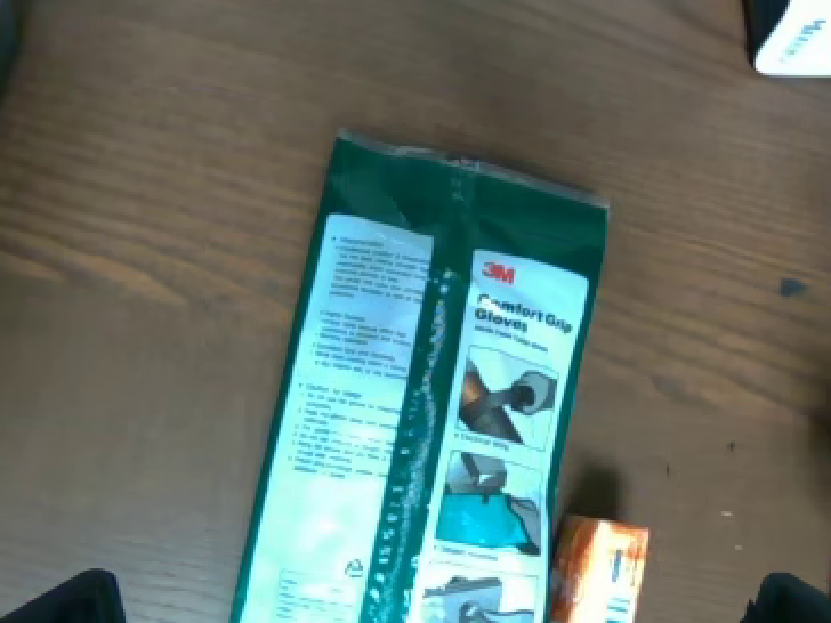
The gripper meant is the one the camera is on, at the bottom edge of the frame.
Relative to my fingers, the small orange box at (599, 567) is on my right.
In the pointing direction, the distance still to close between the jaws and the small orange box is 0.177 metres.
